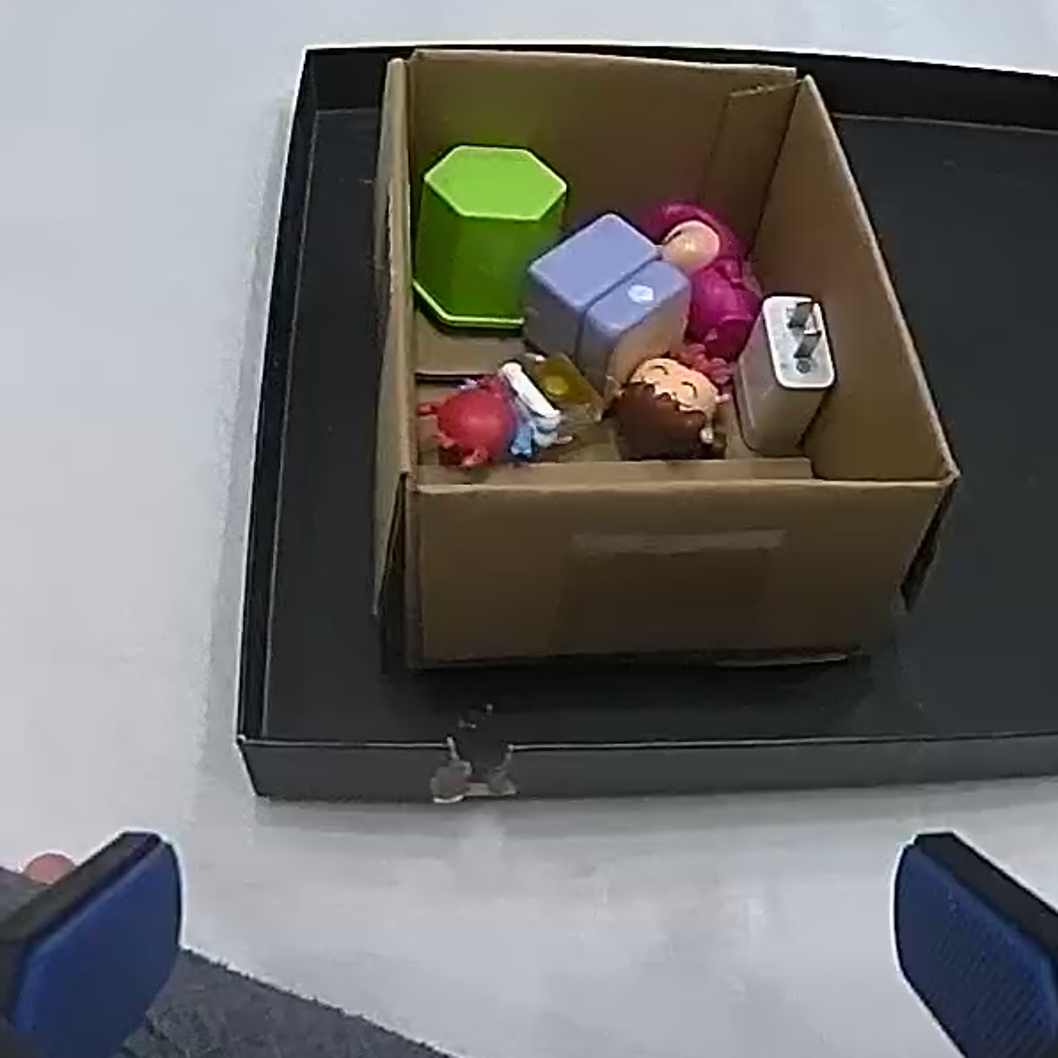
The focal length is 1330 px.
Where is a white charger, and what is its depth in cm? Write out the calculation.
Pixel: (792, 386)
Endpoints: (751, 451), (817, 302)
Size in the image = sqrt((817 - 751)**2 + (451 - 302)**2) = 163 px
True size ~ 5.7 cm
Distance = focal length * true size / size in the image = 1330 * 5.7 / 163 = 46.5 cm
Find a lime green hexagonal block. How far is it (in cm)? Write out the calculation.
Pixel: (490, 229)
Endpoints: (483, 330), (494, 144)
Size in the image = sqrt((494 - 483)**2 + (330 - 144)**2) = 186 px
True size ~ 6.9 cm
Distance = focal length * true size / size in the image = 1330 * 6.9 / 186 = 49.3 cm
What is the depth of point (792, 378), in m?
0.438
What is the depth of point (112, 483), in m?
0.461
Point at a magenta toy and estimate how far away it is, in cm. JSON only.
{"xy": [709, 265], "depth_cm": 48.4}
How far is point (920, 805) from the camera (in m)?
0.417
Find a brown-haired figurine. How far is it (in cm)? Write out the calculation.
Pixel: (673, 407)
Endpoints: (607, 410), (723, 410)
Size in the image = 723 - 607 = 116 px
True size ~ 4.0 cm
Distance = focal length * true size / size in the image = 1330 * 4.0 / 116 = 45.9 cm
